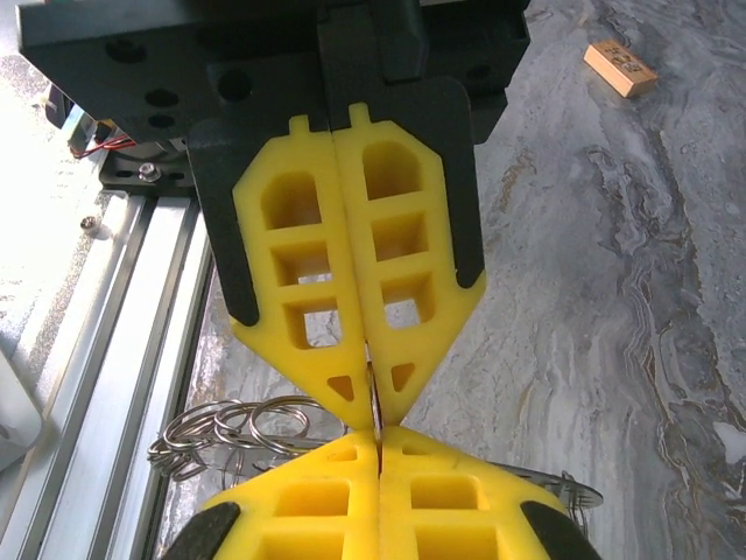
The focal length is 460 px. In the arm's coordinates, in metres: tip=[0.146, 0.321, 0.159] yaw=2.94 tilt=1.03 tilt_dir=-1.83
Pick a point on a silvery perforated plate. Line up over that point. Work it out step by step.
Silvery perforated plate: at (21, 422)
Going straight down, the gripper lands at: (353, 525)
Gap right in the image ≈ -0.160 m
Gap up in the image ≈ 0.043 m
Image right, in the arm's axes = (cos(yaw), sin(yaw)) = (cos(2.94), sin(2.94)) = (-0.980, 0.200)
Image up, in the arm's axes = (-sin(yaw), cos(yaw)) = (-0.200, -0.980)
Move = gap right × image right + gap up × image up = -0.160 × (-0.980, 0.200) + 0.043 × (-0.200, -0.980) = (0.148, -0.074) m
Target = tip + move = (0.146, 0.321) + (0.148, -0.074) = (0.294, 0.247) m
Distance to move = √(0.148² + (-0.074)²) = 0.165 m
Lined up already (within 0.02 m)? 0.165 ≥ 0.02, so no
